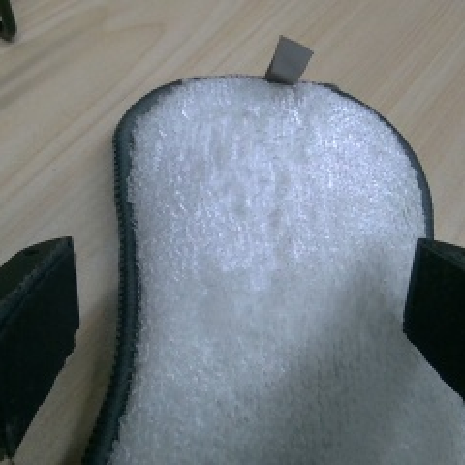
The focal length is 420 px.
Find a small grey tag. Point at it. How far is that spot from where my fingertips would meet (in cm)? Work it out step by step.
Where the fingertips would meet: at (241, 260), depth ~ 11.4 cm
Small grey tag: at (289, 59), depth ~ 13.7 cm
Forward = object depth - fingertip depth = 13.7 - 11.4 = 2.3 cm
Right of the fingertips ~ 1.8 cm
Down from the fingertips ~ -6.4 cm
Total distance = sqrt(forward**2 + right**2 + down**2) = sqrt(2.3**2 + 1.8**2 + (-6.4)**2) = 7.0 cm
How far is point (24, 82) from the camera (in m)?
0.142
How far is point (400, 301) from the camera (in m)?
0.102
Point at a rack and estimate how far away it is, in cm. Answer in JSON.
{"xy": [4, 28], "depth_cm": 14.3}
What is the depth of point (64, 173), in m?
0.130
